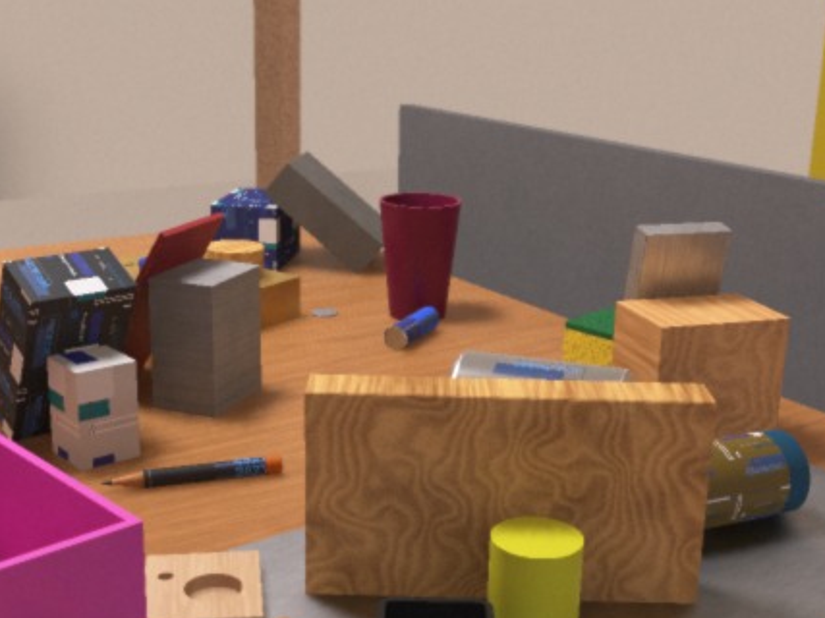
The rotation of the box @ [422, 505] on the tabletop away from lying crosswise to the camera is 0°.
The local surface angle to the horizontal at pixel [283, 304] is 90°.
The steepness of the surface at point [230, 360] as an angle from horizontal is 90°.
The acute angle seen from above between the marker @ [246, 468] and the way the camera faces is 71°.
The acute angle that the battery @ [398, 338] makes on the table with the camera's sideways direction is 66°.
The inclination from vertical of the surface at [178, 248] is 31°.
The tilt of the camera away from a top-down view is 74°.
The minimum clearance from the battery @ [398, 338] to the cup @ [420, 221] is 1.5 cm.
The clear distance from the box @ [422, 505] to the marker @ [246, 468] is 12.4 cm.
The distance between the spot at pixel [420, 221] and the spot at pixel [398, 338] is 11.5 cm.
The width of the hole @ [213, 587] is 2.9 cm.
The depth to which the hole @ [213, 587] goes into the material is 0.8 cm.
